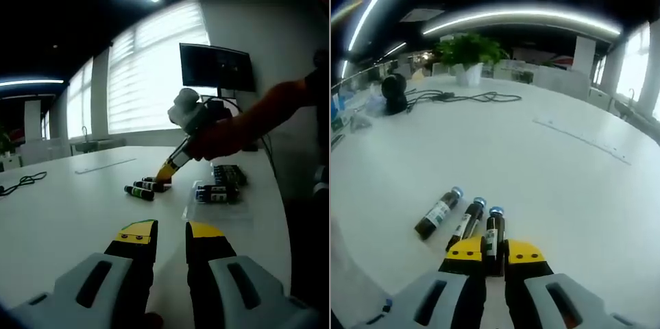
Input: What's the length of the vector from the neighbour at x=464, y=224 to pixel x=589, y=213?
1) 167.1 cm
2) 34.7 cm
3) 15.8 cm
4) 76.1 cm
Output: 3
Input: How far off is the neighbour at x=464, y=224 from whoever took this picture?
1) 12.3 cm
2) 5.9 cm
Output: 1
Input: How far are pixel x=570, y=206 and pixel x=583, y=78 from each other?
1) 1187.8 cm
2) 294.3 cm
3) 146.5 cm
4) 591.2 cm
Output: 3
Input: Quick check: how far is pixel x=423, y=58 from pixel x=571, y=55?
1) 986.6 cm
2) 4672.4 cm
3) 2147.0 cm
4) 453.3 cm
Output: 4
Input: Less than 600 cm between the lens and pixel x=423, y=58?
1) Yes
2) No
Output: 1
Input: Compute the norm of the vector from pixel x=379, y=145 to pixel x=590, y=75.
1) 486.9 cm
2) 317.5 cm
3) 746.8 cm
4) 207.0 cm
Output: 1
